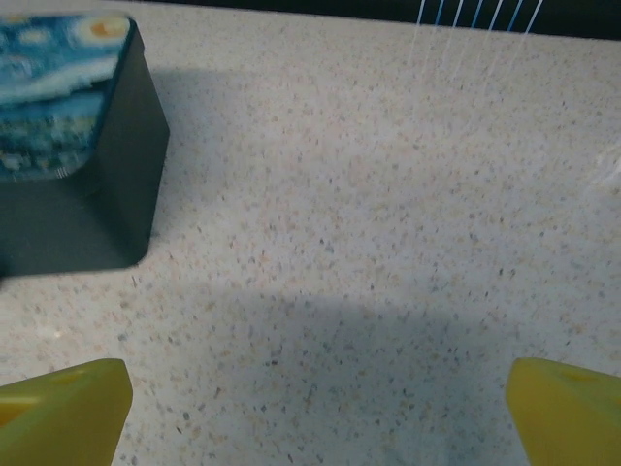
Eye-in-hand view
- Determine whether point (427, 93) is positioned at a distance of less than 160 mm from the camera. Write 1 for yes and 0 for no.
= 0
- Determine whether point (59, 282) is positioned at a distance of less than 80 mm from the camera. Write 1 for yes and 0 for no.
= 0
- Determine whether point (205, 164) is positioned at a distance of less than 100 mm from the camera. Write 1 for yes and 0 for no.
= 0
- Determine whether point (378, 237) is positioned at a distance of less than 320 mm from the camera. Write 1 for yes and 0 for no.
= 1
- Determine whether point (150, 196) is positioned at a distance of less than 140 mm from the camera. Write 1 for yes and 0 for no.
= 0
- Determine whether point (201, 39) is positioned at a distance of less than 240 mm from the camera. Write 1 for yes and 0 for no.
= 0
